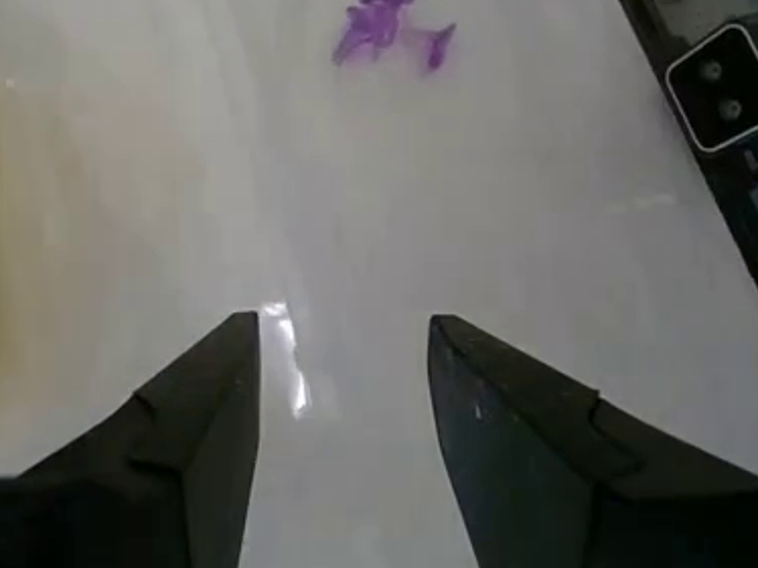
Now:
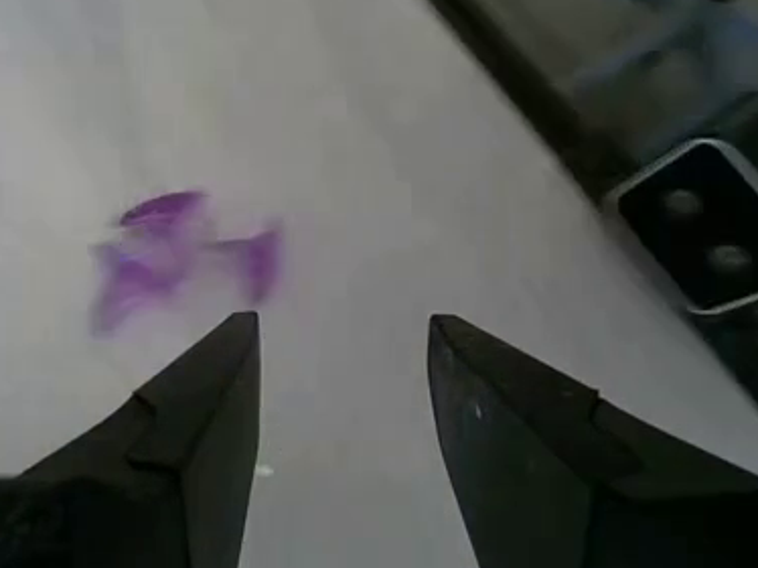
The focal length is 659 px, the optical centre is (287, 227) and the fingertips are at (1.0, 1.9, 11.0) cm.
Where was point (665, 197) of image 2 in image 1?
[702, 67]
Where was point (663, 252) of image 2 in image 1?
[692, 107]
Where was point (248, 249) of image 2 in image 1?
[429, 40]
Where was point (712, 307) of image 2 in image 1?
[712, 146]
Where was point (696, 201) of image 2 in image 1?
[719, 70]
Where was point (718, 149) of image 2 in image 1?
[742, 31]
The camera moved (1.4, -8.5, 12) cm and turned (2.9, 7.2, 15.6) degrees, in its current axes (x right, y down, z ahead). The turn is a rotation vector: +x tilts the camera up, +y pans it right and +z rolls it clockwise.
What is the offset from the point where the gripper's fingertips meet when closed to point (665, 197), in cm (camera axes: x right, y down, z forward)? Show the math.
Match in image 1: (702, 67)
Lens distortion: small
Without the rotation = (702, 67) rotated by (-2.9, -7.2, -15.6) degrees = (542, 24)
Shift in y = 24 - 197 = -173 px
Pixels from centre = 24 - 227 = -203 px
Depth = (focal length · move down - pixels from centre · move ahead) / shift = (659 · (-8.5) - (-203) · 12) / (-173) = (-5601.5 - (-2436)) / (-173) = -3165.5 / (-173) = 18.3 cm
Right of the camera = (x - centre x) · depth / focal length = (665 - 287) · 18.3 / 659 = 10.5 cm
Down from the camera = (y - centre y) · depth / focal length = (197 - 227) · 18.3 / 659 = -0.8 cm
From the fingertips = (right, down, depth) - fingertips = (10.5, -0.8, 18.3) - (1.0, 1.9, 11.0) = (9.5, -2.7, 7.3) cm
If I closed now, would that point be between the fingertips? no
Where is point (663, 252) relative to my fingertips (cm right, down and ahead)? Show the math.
Match in image 1: (692, 107)
Lens distortion: small
Without the rotation = (692, 107) rotated by (-2.9, -7.2, -15.6) degrees = (544, 61)
Shift in y = 61 - 252 = -191 px
Pixels from centre = 61 - 227 = -166 px
Depth = (focal length · move down - pixels from centre · move ahead) / shift = (659 · (-8.5) - (-166) · 12) / (-191) = (-5601.5 - (-1992)) / (-191) = -3609.5 / (-191) = 18.9 cm
Right of the camera = (x - centre x) · depth / focal length = (663 - 287) · 18.9 / 659 = 10.8 cm
Down from the camera = (y - centre y) · depth / focal length = (252 - 227) · 18.9 / 659 = 0.7 cm
From the fingertips = (right, down, depth) - fingertips = (10.8, 0.7, 18.9) - (1.0, 1.9, 11.0) = (9.8, -1.2, 7.9) cm
If I closed now, would that point be between the fingertips? no
